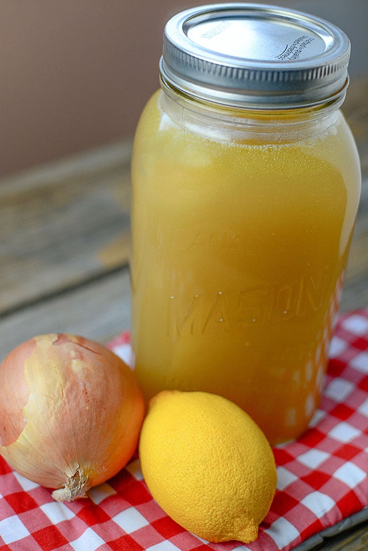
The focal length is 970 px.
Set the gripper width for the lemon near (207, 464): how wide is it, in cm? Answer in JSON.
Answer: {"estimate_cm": 6.0}
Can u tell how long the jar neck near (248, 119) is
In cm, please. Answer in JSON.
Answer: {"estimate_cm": 8.1}
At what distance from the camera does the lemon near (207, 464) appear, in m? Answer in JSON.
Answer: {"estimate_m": 0.460}
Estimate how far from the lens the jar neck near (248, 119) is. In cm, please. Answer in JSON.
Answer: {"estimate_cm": 46.1}
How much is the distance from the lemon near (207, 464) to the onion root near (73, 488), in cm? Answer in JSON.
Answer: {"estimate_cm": 7.1}
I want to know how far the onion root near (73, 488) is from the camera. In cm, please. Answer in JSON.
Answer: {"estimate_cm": 48.0}
